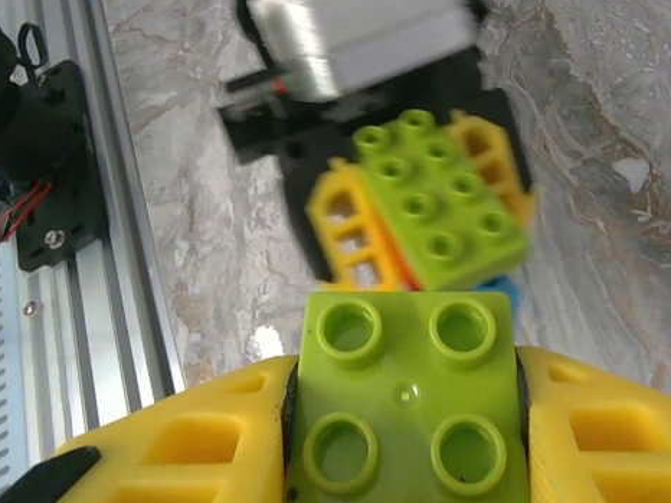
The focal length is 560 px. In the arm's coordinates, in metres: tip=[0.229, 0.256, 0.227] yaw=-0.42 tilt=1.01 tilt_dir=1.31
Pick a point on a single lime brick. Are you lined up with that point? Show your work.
Single lime brick: at (403, 363)
Spot straight below the gripper: (404, 382)
Offset right in the image ≈ 0.003 m
Offset up in the image ≈ 0.000 m
Image right, in the arm's axes = (cos(yaw), sin(yaw)) = (cos(-0.42), sin(-0.42)) = (0.913, -0.408)
Image up, in the arm's axes = (-sin(yaw), cos(yaw)) = (0.408, 0.913)
Move = offset right · image right + offset up · image up = 0.003 · (0.913, -0.408) + 0.000 · (0.408, 0.913) = (0.003, -0.001) m
Target = tip + move = (0.229, 0.256) + (0.003, -0.001) = (0.232, 0.255) m
Distance to move = √(0.003² + (-0.001)²) = 0.003 m
Lined up (within 0.02 m)? 0.003 < 0.02, so yes
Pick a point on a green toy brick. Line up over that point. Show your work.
Green toy brick: at (432, 198)
Spot straight below the gripper: (404, 382)
Offset right in the image ≈ -0.003 m
Offset up in the image ≈ 0.060 m
Image right, in the arm's axes = (cos(yaw), sin(yaw)) = (cos(-0.42), sin(-0.42)) = (0.913, -0.408)
Image up, in the arm's axes = (-sin(yaw), cos(yaw)) = (0.408, 0.913)
Move = offset right · image right + offset up · image up = -0.003 · (0.913, -0.408) + 0.060 · (0.408, 0.913) = (0.022, 0.056) m
Target = tip + move = (0.229, 0.256) + (0.022, 0.056) = (0.251, 0.312) m
Distance to move = √(0.022² + 0.056²) = 0.060 m
Lined up before moving (within 0.02 m)? 0.060 ≥ 0.02, so no
